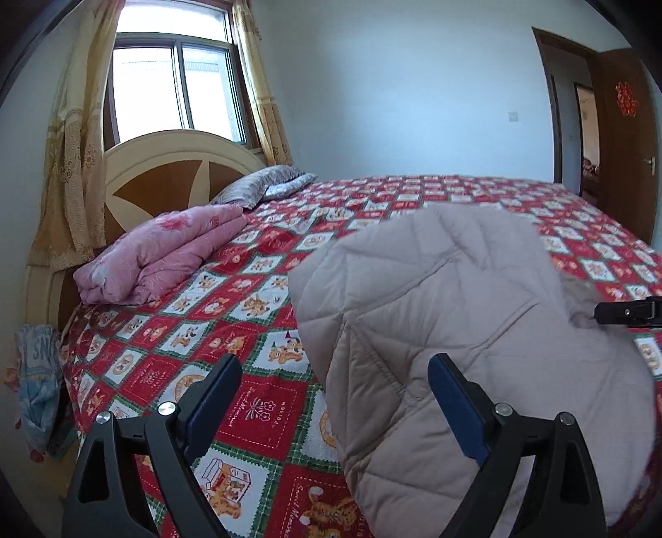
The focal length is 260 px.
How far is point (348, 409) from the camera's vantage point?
142 millimetres

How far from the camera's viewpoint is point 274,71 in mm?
1630

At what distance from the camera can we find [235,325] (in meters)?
0.355

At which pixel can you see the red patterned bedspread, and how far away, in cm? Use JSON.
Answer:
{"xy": [248, 298], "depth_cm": 41.5}

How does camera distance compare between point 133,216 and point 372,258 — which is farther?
point 133,216

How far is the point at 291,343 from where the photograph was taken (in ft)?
1.016

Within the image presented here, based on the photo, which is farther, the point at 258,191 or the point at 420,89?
the point at 420,89

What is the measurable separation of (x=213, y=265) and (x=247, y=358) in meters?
0.387

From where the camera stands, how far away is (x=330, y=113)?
1.888 m

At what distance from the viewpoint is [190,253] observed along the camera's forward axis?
0.578 metres

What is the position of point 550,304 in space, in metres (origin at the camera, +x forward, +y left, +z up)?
(0.127, -0.147, -0.013)

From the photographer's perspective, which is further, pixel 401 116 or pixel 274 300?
pixel 401 116

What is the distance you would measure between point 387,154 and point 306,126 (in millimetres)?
783

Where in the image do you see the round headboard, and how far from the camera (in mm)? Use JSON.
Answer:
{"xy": [166, 165], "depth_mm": 922}

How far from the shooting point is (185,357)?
0.304 metres

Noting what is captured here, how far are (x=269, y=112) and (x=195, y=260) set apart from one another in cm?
149.6

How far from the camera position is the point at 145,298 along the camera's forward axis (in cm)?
47.6

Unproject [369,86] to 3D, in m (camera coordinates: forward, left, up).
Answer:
(1.662, -0.299, 1.679)

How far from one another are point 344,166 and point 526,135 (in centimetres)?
171.0

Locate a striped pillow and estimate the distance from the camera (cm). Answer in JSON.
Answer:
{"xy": [265, 186], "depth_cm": 120.2}

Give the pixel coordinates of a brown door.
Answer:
[625, 145]

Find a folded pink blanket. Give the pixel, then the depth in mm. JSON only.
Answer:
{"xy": [166, 252], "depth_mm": 533}
